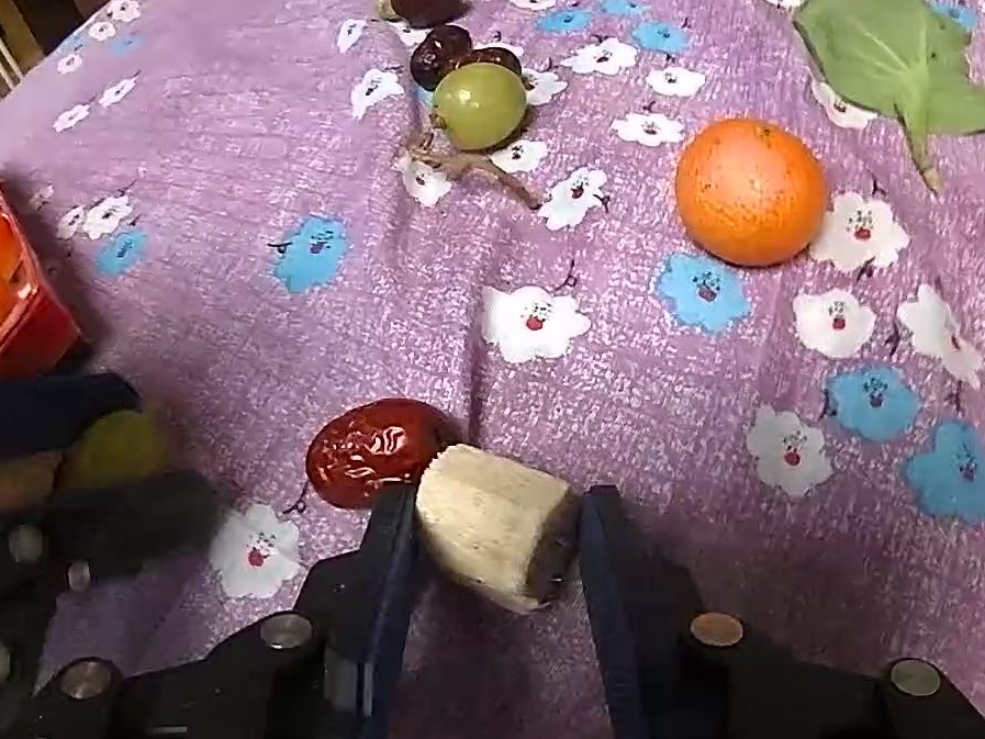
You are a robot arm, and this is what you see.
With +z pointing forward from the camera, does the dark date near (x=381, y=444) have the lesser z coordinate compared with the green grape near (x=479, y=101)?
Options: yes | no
yes
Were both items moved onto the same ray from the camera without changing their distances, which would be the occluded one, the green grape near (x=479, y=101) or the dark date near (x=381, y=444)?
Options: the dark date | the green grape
the green grape
